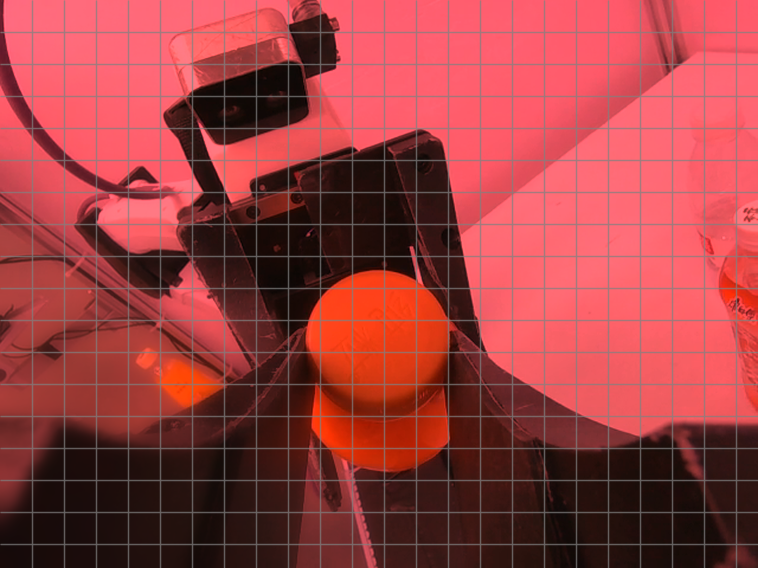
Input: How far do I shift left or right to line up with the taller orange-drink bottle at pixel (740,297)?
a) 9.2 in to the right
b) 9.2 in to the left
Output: a) 9.2 in to the right
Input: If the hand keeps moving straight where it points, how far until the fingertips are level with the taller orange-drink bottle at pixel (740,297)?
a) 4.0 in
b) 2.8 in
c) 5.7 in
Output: a) 4.0 in
